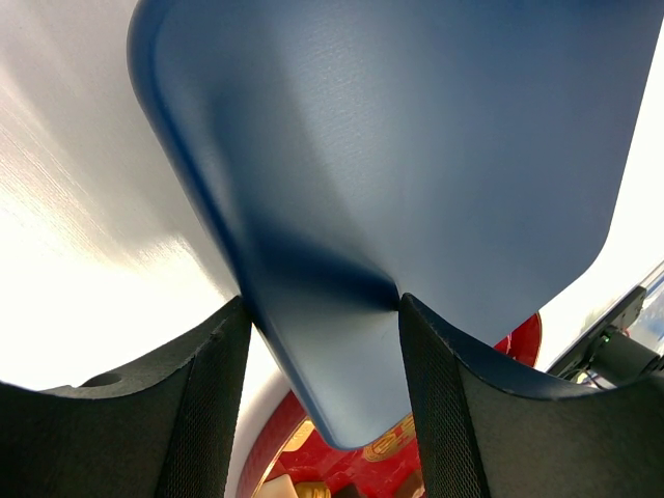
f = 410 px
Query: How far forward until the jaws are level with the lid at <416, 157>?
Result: The lid at <416, 157>: 2.4 cm.
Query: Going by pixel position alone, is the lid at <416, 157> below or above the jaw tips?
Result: In the picture, the lid at <416, 157> is above the jaw tips.
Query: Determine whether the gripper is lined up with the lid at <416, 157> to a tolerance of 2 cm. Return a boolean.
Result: false
